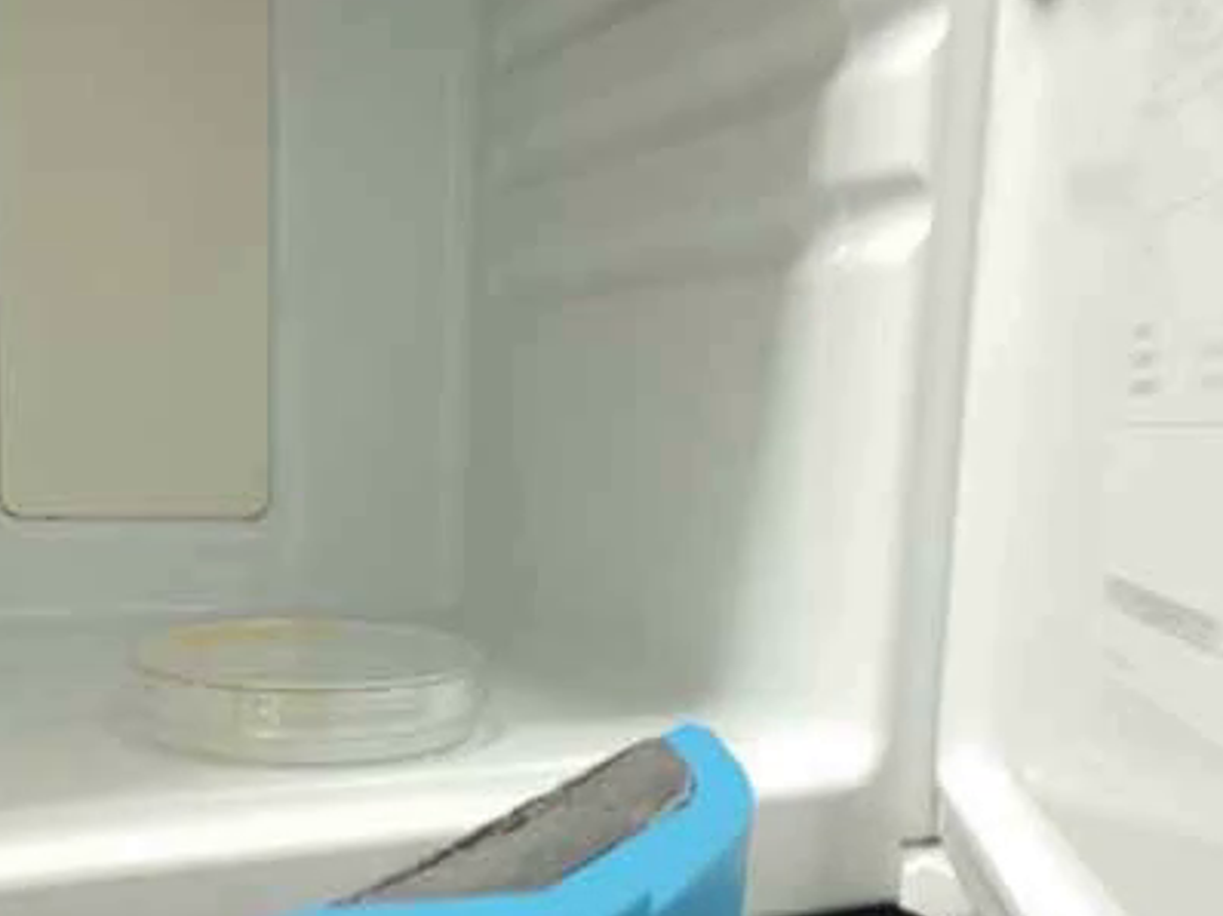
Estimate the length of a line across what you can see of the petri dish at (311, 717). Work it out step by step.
Real span ≈ 8.3 cm
Edges: (142, 690), (480, 690)
Span in the image = 480 - 142 = 338 px
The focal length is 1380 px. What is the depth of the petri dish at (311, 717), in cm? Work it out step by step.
Distance = focal length · real span / span in the image = 1380 · 8.3 / 338 = 33.9 cm
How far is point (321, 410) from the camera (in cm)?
52.9
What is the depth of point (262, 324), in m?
0.514
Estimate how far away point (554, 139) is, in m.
0.482
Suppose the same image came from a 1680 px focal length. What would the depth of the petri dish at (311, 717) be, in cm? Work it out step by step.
Distance = focal length · real span / span in the image = 1680 · 8.3 / 338 = 41.3 cm
